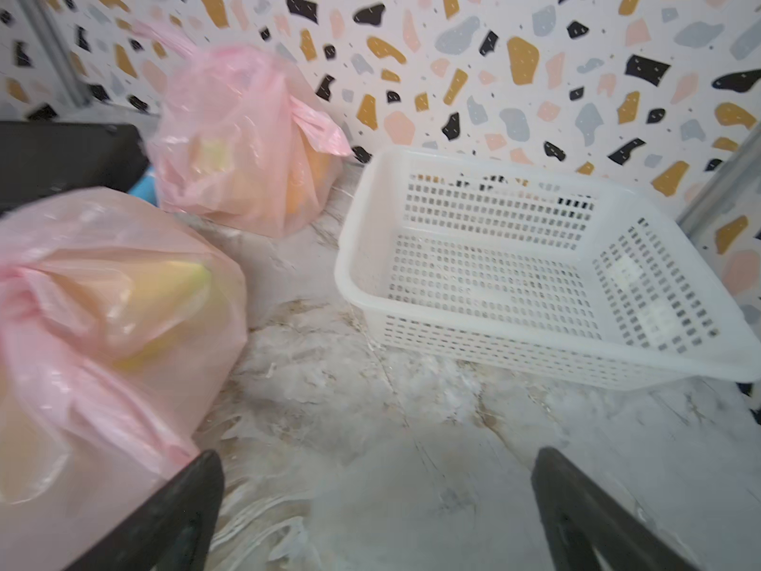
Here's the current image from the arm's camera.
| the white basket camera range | 43.5 centimetres |
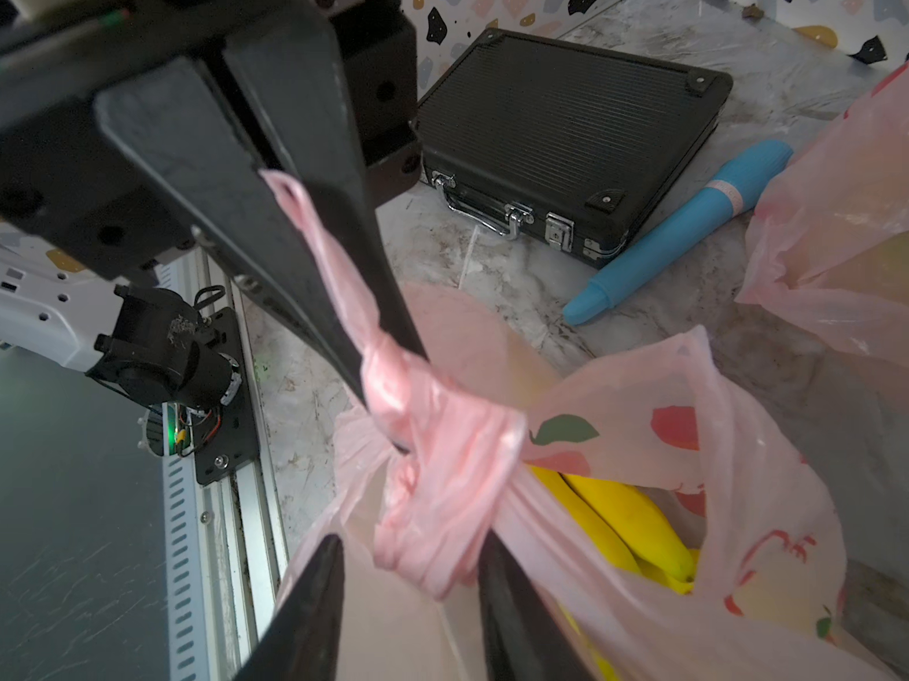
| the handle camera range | 45.1 centimetres |
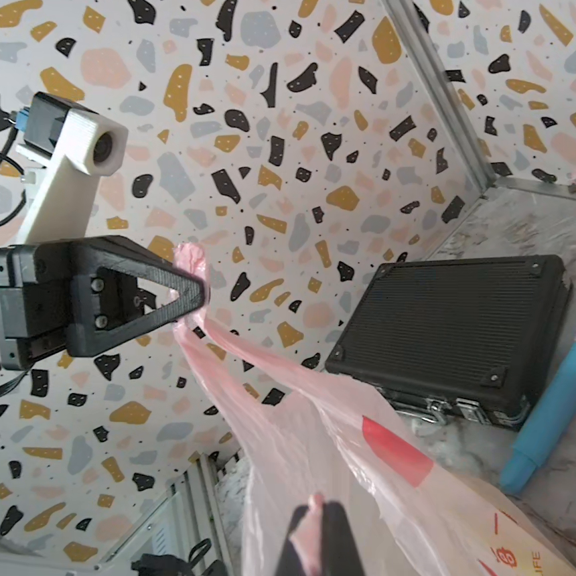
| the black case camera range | 57.8 centimetres |
